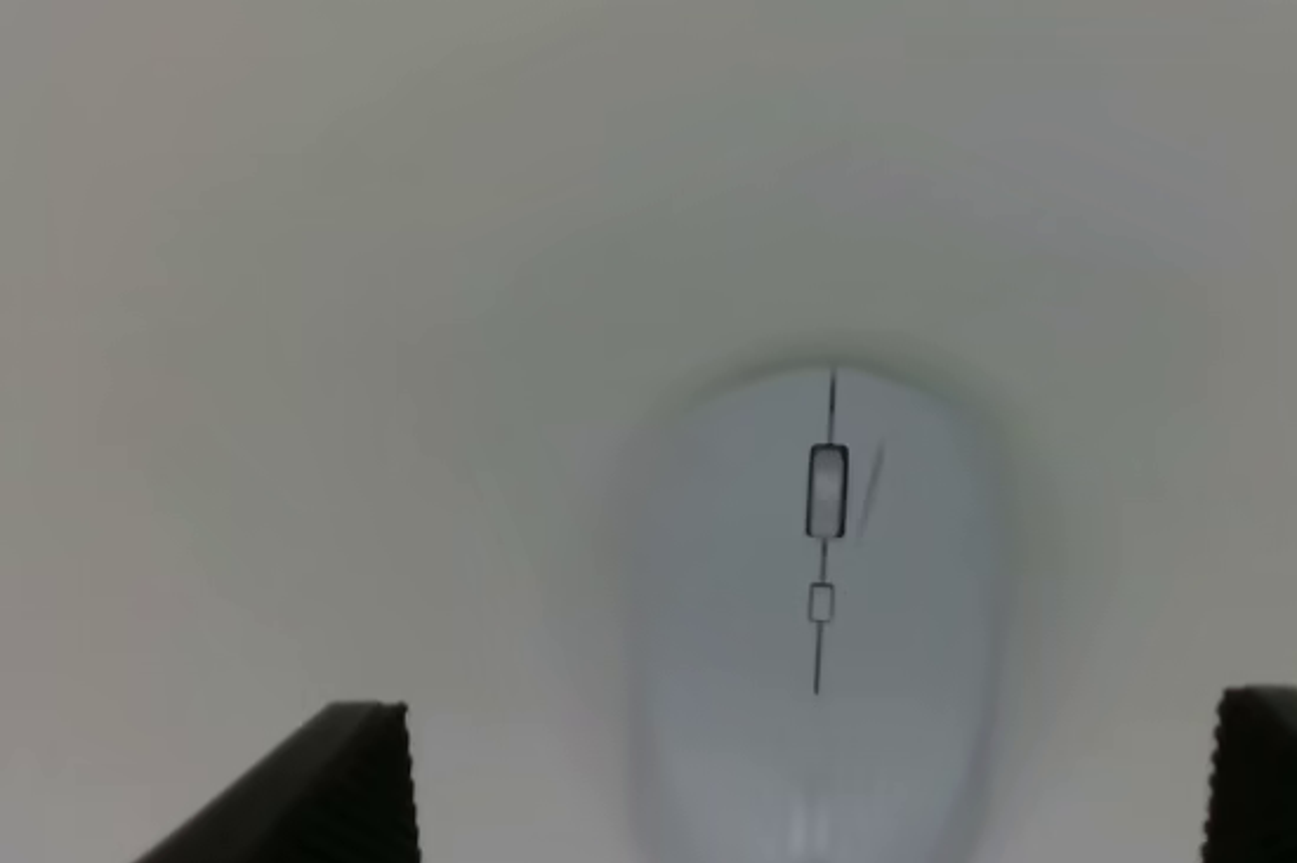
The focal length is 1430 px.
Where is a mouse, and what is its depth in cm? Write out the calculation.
Location: (819, 564)
Edge pixels: (630, 659), (996, 659)
Apparent size = 996 - 630 = 366 px
Real size ≈ 6.5 cm
Depth = focal length · real size / apparent size = 1430 · 6.5 / 366 = 25.4 cm
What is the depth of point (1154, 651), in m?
0.258
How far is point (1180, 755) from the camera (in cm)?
25.5
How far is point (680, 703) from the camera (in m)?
0.256
